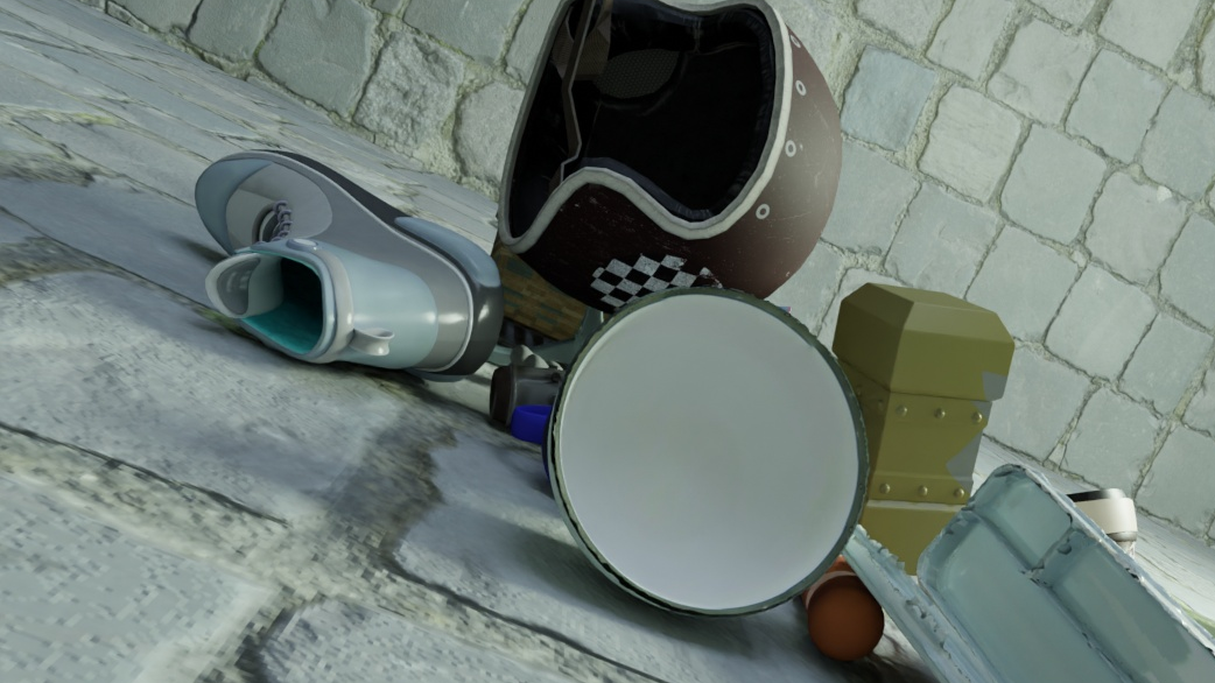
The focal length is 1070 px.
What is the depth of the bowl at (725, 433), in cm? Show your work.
Opposite edges: (706, 288), (706, 616)
Actual span ≈ 15.8 cm
Apparent span = 616 - 288 = 328 px
Depth = focal length * actual span / apparent span = 1070 * 15.8 / 328 = 51.5 cm
